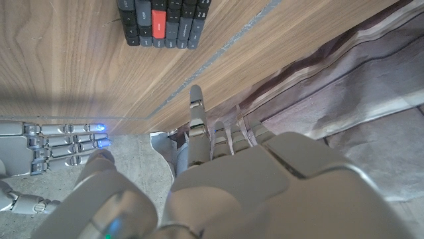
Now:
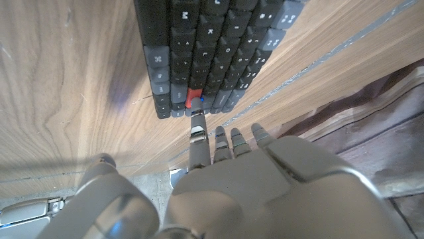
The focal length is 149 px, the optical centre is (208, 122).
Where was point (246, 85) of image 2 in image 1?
[203, 15]
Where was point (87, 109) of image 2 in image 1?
[57, 25]
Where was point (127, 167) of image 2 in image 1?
[105, 119]
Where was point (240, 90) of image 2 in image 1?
[199, 20]
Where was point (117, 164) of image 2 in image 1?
[95, 114]
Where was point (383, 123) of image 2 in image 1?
[327, 78]
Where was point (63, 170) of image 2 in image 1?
[38, 111]
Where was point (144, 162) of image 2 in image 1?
[122, 114]
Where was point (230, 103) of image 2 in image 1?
[193, 36]
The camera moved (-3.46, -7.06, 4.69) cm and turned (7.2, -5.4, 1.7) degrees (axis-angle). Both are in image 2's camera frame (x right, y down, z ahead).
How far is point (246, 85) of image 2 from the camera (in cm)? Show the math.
In image 1: (203, 15)
Lens distortion: small, but non-square pixels can throw off triangulation
Depth ≈ 17.5 cm
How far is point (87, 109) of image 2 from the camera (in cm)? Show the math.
In image 1: (57, 25)
Lens distortion: small, but non-square pixels can throw off triangulation
Depth ≈ 18.0 cm
